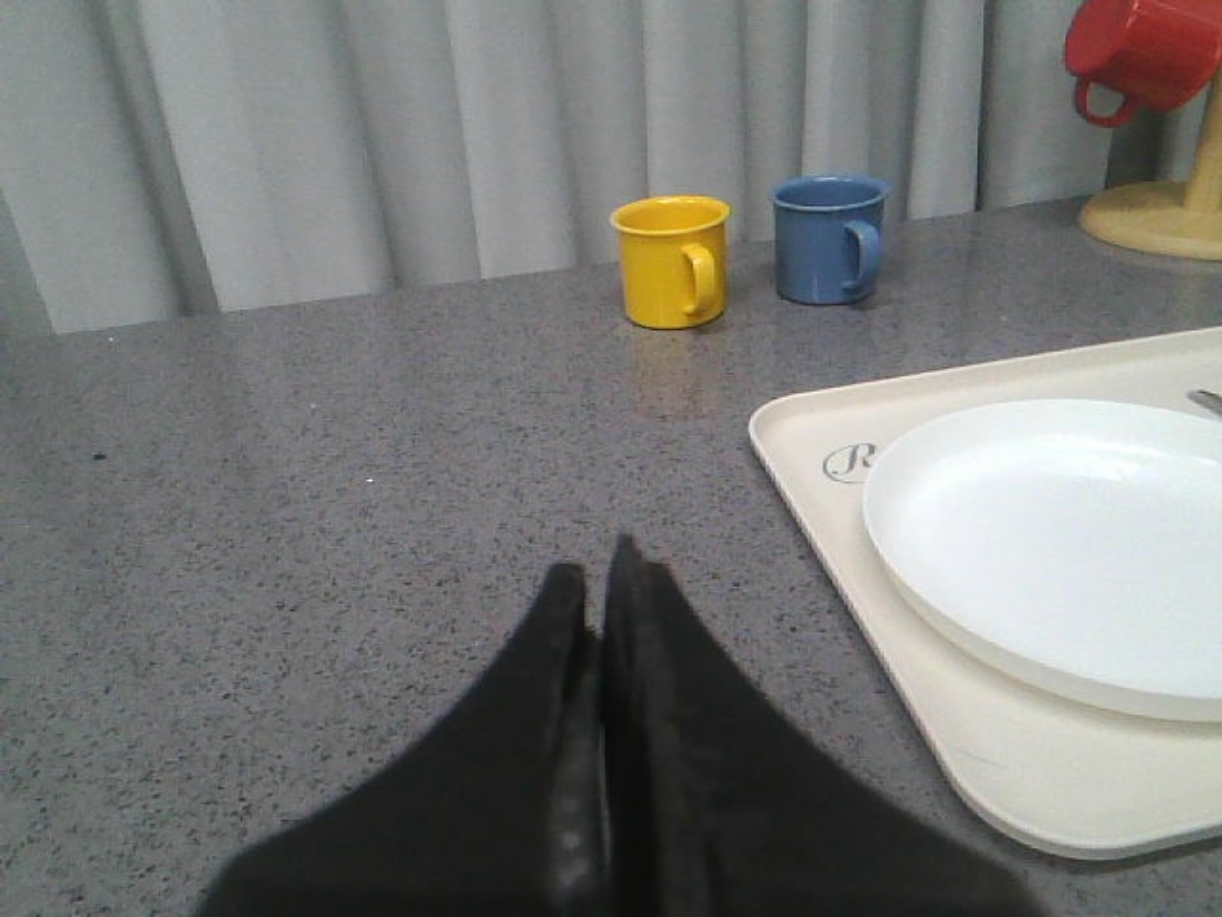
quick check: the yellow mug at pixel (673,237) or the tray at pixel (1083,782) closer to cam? The tray
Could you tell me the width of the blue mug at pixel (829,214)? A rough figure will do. About 0.07 m
